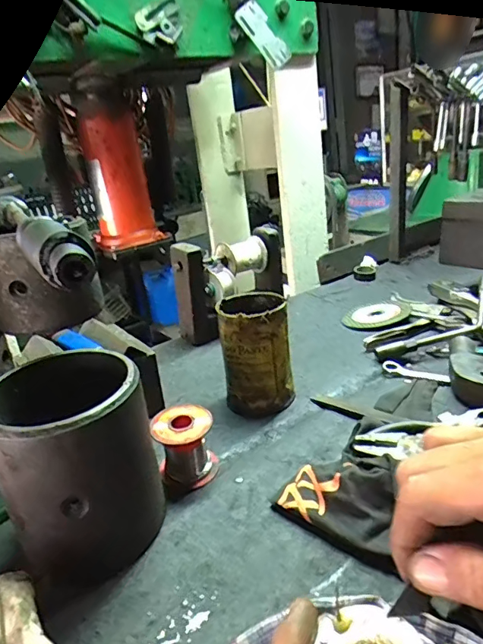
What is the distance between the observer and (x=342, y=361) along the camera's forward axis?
2.012 ft

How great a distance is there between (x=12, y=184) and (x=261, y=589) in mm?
2759

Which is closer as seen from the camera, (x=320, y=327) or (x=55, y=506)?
(x=55, y=506)

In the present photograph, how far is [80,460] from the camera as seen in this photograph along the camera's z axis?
30.8 centimetres

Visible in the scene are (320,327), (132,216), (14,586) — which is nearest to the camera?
(14,586)

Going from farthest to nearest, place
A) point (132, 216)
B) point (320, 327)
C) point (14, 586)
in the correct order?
point (132, 216), point (320, 327), point (14, 586)

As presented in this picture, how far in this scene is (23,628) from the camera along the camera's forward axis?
273mm

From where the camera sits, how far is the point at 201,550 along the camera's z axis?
0.37 m

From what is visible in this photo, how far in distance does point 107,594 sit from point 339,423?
0.851ft

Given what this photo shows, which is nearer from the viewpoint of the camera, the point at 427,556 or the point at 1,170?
the point at 427,556

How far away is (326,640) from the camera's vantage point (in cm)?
21.1

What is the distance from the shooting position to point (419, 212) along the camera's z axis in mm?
1520

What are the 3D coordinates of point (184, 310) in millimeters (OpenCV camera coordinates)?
(-80, -17, 688)

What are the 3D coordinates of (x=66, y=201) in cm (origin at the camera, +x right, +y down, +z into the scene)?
(-31.2, -21.4, 86.2)

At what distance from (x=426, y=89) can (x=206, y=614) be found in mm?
895

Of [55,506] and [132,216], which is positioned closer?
[55,506]

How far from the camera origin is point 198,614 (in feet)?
1.05

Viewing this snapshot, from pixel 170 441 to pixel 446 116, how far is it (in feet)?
2.70

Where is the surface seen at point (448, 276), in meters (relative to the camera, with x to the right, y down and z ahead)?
(0.336, -0.073, 0.786)

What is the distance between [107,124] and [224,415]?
0.57 metres

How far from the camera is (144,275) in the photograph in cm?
287.5

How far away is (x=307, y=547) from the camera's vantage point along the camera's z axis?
1.170 feet

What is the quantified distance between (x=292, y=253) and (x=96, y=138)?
442mm
